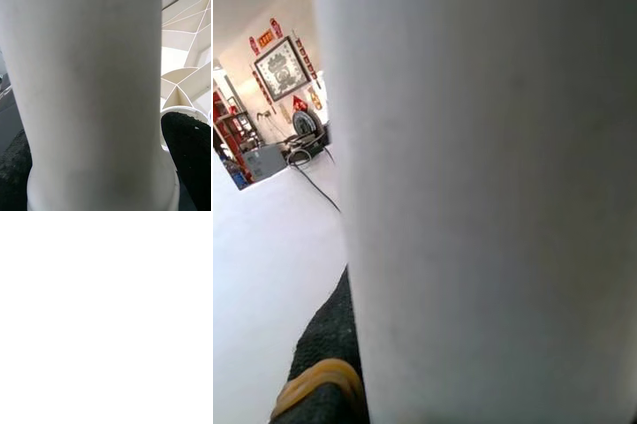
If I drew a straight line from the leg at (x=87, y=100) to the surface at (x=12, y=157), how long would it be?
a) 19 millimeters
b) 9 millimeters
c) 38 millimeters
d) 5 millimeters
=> c
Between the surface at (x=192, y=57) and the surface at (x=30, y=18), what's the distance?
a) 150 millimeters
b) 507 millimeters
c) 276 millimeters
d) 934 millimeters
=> c
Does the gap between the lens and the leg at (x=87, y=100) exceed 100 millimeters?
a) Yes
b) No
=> b
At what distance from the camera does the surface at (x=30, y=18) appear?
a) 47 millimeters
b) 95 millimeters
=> a
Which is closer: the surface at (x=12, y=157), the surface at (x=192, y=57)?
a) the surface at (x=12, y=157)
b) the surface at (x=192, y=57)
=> a
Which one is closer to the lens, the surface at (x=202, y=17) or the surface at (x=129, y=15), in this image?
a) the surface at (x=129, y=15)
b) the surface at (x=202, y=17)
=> a
